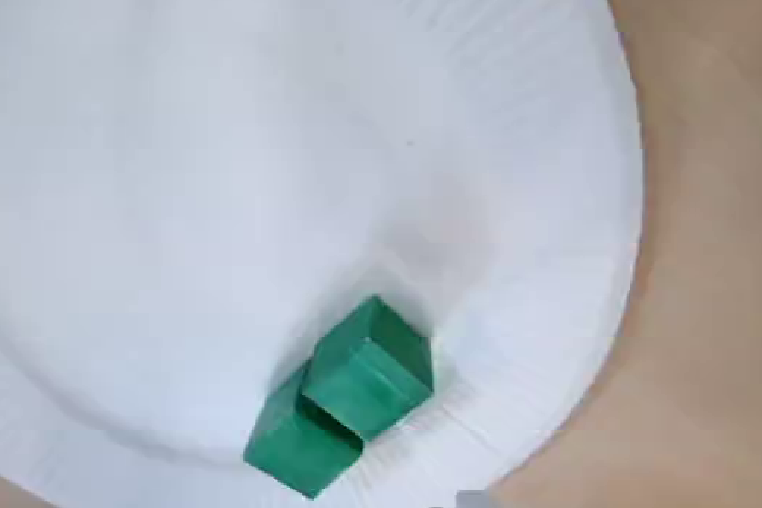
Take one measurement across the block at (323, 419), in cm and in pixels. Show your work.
Actual size ~ 5.7 cm
Opposite edges: (269, 474), (413, 330)
Apparent size = sqrt((413 - 269)**2 + (474 - 330)**2) = 204 px
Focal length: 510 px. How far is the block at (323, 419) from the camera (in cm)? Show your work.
Depth = focal length * actual size / apparent size = 510 * 5.7 / 204 = 14.2 cm
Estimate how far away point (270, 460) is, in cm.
14.0
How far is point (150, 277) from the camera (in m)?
0.144
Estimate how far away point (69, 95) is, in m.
0.122
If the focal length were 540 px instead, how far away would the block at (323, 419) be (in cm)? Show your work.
Depth = focal length * actual size / apparent size = 540 * 5.7 / 204 = 15.1 cm
